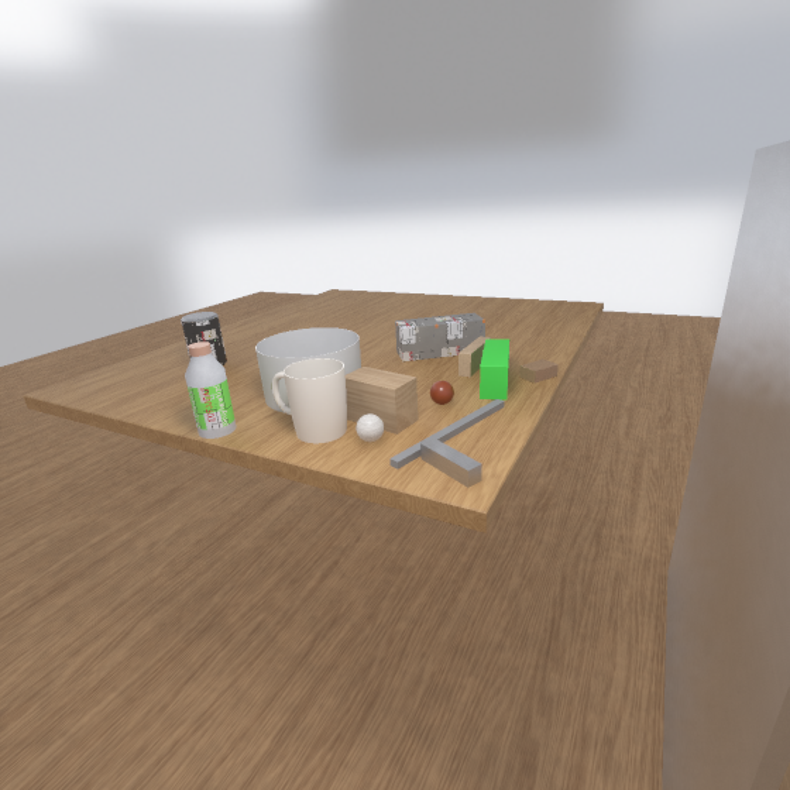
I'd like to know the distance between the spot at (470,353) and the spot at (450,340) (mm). 127 mm
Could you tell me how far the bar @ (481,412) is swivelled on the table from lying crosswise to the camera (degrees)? 45 deg
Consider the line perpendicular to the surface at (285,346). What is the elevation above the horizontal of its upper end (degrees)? 1 deg
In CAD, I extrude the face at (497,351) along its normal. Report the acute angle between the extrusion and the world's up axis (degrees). 0 deg
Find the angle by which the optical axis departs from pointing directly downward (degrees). 67 deg
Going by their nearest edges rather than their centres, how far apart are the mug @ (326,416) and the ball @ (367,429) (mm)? 25 mm
